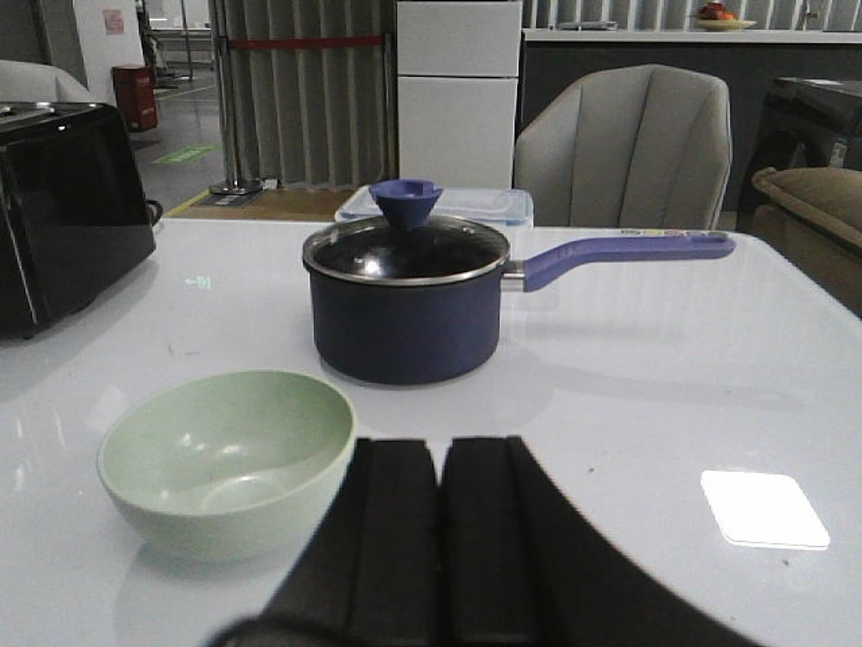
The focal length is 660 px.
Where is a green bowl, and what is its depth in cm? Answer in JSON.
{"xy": [225, 465], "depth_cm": 43.7}
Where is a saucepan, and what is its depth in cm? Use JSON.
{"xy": [408, 282], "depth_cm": 48.8}
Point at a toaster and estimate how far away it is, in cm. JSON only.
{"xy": [76, 228], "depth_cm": 62.6}
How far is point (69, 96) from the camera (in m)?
1.636
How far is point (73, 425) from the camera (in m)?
0.480
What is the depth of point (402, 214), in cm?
53.9
